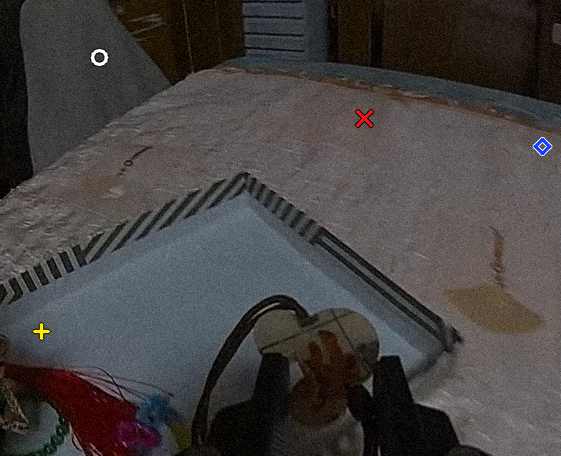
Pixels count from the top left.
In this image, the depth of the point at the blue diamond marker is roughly 47 cm.
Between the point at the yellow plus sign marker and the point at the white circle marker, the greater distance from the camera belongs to the point at the white circle marker.
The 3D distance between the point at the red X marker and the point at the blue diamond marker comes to 21 cm.
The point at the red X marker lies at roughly 54 cm from the camera.
